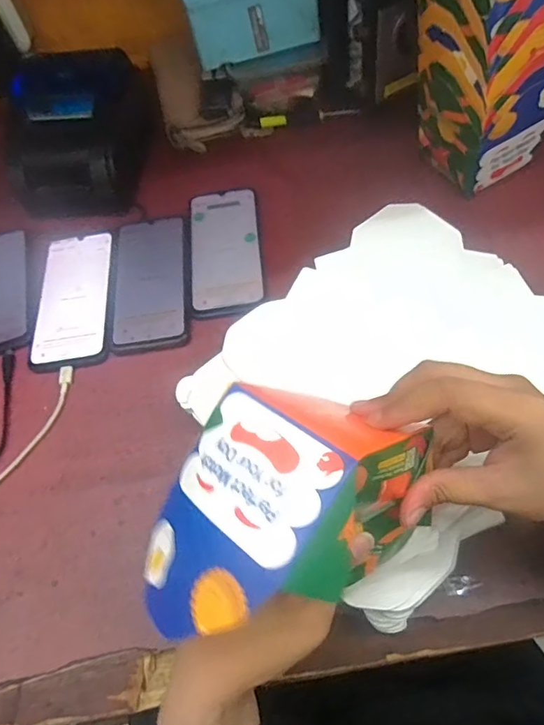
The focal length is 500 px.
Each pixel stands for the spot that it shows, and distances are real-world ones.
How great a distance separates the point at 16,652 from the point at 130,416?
7.82 inches

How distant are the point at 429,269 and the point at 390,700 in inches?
14.67

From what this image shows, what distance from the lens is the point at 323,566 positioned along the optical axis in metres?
0.215

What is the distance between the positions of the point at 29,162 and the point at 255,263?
27.0 cm

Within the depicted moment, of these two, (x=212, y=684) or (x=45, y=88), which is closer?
(x=212, y=684)

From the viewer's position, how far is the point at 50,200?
58.3 centimetres

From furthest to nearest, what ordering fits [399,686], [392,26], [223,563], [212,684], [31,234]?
[31,234] > [392,26] > [399,686] > [212,684] > [223,563]

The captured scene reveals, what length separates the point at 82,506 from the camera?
434 millimetres

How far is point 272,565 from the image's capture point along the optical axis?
21.0 cm

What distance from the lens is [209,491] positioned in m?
0.250

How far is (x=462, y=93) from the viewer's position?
453 mm

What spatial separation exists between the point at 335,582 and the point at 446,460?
122 mm

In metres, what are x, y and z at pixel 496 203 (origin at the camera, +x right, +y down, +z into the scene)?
(0.241, -0.169, 0.531)

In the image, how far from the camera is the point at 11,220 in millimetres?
600

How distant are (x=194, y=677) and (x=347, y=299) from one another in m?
0.319

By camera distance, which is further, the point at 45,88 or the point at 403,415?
the point at 45,88

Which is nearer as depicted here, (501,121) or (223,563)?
(223,563)

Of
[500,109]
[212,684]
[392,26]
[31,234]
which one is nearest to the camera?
[212,684]

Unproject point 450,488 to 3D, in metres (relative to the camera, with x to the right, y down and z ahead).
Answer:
(0.100, 0.070, 0.271)

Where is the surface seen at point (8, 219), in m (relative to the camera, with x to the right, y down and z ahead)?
(-0.299, -0.162, 0.602)

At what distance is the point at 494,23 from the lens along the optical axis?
38.4cm

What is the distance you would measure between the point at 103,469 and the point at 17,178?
34.8cm

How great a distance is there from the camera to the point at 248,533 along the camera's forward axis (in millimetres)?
223
